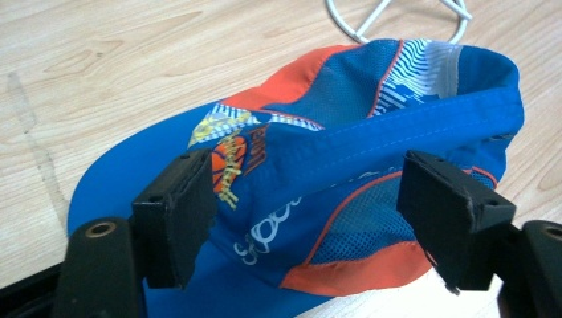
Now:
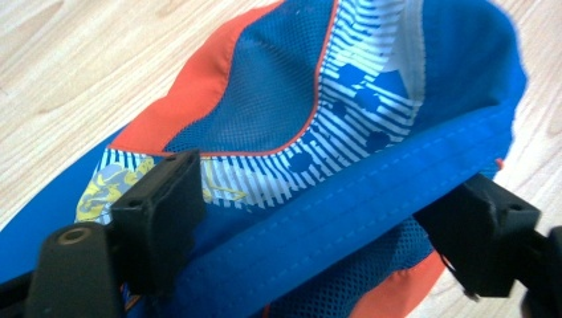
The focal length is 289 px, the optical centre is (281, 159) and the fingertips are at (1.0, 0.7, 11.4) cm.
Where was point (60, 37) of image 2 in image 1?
[193, 32]
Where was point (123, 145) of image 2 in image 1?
[229, 103]
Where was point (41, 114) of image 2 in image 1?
[166, 77]
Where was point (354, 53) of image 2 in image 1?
[407, 81]
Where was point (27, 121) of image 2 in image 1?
[154, 78]
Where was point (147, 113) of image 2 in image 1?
[245, 93]
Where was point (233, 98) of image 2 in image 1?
[313, 97]
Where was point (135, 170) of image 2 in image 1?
[235, 119]
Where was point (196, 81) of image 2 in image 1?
[285, 83]
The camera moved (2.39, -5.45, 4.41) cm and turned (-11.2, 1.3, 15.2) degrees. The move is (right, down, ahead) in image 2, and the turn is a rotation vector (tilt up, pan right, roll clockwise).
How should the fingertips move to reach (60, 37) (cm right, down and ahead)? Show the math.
In image 1: (193, 32)
Lens distortion: small
Without the rotation = (193, 32) rotated by (11.2, -1.3, -15.2) degrees = (134, -10)
Disparity in x = 134 - 60 = 74 px
Pixels from centre = 134 - 281 = -147 px
Depth = (focal length * move right - pixels from centre * move ahead) / disparity = (289 * 2.39 - (-147) * 4.41) / 74 = (690.71 - (-648.27)) / 74 = 1338.98 / 74 = 18.1 cm
Right of the camera: about -14.0 cm
Down from the camera: about -7.7 cm
Offset = (right, down, depth) - fingertips = (-14.0, -7.7, 18.1) - (1.0, 0.7, 11.4) = (-15.0, -8.4, 6.7) cm
Is that point where the fingertips would close? no
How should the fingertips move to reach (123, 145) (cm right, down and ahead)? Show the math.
In image 1: (229, 103)
Lens distortion: small
Without the rotation = (229, 103) rotated by (11.2, -1.3, -15.2) degrees = (198, 59)
Disparity in y = 59 - 145 = -86 px
Pixels from centre = 59 - 159 = -100 px
Depth = (focal length * move down - pixels from centre * move ahead) / disparity = (289 * (-5.45) - (-100) * 4.41) / (-86) = (-1575.05 - (-441)) / (-86) = -1134.05 / (-86) = 13.2 cm
Right of the camera = (x - centre x) * depth / focal length = (123 - 281) * 13.2 / 289 = -7.2 cm
Down from the camera = (y - centre y) * depth / focal length = (145 - 159) * 13.2 / 289 = -0.6 cm
Offset = (right, down, depth) - fingertips = (-7.2, -0.6, 13.2) - (1.0, 0.7, 11.4) = (-8.2, -1.3, 1.8) cm
Is that point where the fingertips would close? no
